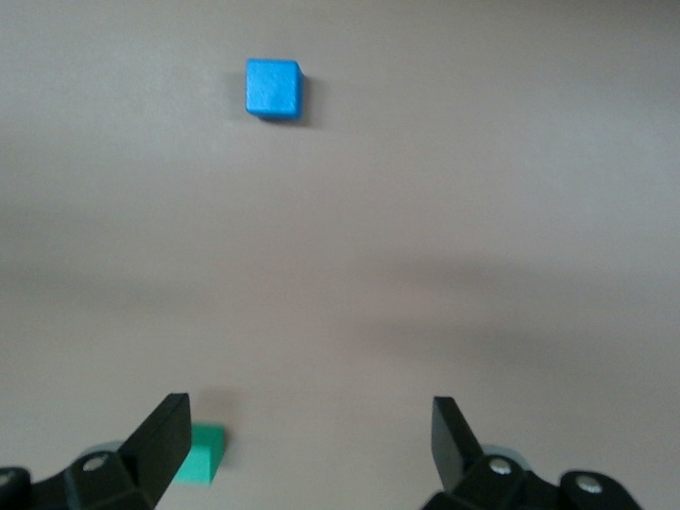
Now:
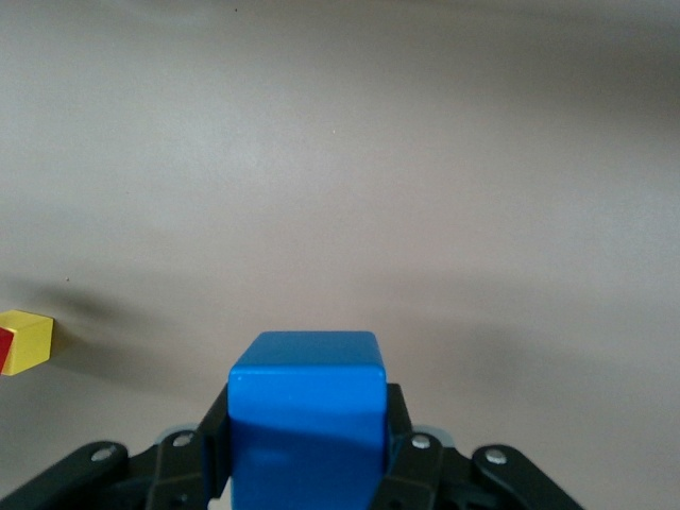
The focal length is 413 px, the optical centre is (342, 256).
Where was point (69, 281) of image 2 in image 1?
out of view
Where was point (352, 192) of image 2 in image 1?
[198, 52]
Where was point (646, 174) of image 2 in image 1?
[467, 26]
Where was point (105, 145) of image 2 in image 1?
out of view
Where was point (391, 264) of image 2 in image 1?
[241, 122]
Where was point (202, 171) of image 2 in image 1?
[49, 34]
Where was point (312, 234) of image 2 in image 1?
[165, 95]
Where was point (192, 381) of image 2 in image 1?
[67, 247]
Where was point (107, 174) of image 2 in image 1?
out of view
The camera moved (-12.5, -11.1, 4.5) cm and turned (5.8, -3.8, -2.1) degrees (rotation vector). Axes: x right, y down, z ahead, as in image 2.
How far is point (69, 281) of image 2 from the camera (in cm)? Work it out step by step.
Match in image 1: out of view, so can't triangulate
Depth by eye ≈ 45.1 cm
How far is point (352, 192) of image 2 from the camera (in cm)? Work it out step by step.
Match in image 1: (198, 52)
Lens distortion: small
Corrected for the turn = (198, 52) rotated by (-5.8, 3.8, 2.1) degrees = (240, 101)
Parallax in x = 240 - 352 = -112 px
Pixels from centre = 240 - 342 = -102 px
Depth = (focal length × move right - pixels from centre × move ahead) / parallax = (413 × (-12.5) - (-102) × 4.5) / (-112) = (-5162.5 - (-459)) / (-112) = -4703.5 / (-112) = 42.0 cm
